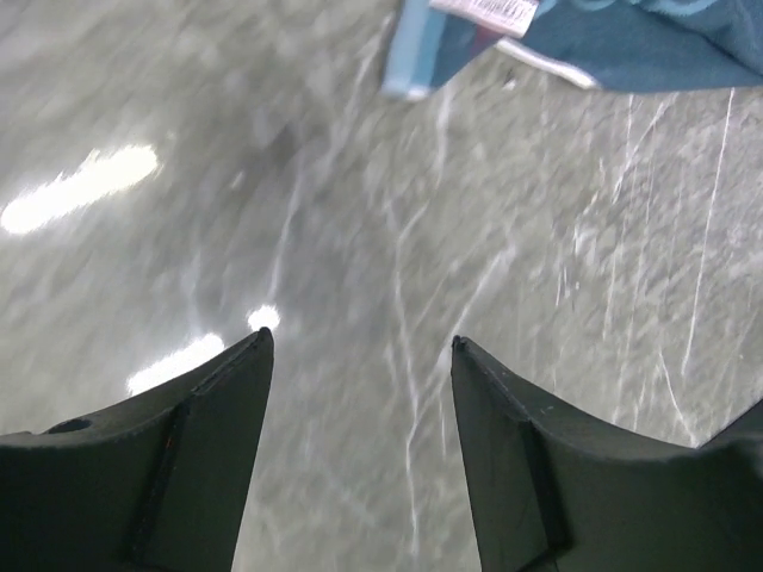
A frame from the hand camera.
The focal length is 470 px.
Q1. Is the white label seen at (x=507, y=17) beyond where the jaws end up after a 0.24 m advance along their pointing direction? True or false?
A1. False

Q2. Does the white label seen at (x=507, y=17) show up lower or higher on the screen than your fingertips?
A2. Higher

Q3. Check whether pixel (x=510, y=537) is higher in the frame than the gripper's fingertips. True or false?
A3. False

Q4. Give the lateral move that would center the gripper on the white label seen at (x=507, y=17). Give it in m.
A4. 0.067 m right

